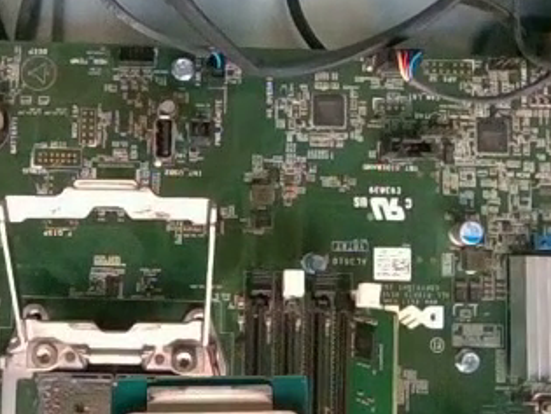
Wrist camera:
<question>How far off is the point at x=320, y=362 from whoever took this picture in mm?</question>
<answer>The camera is 237 millimetres from the point at x=320, y=362.</answer>
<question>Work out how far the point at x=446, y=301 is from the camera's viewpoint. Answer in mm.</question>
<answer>I'd estimate 251 millimetres.</answer>
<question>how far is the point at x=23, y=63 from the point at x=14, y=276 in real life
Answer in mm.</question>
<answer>Around 74 millimetres, point to point.</answer>
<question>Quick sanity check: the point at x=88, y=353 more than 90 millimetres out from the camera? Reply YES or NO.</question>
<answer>YES</answer>
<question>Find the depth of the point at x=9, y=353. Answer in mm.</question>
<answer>The camera is 221 millimetres from the point at x=9, y=353.</answer>
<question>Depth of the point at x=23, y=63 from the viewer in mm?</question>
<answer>That's 233 millimetres.</answer>
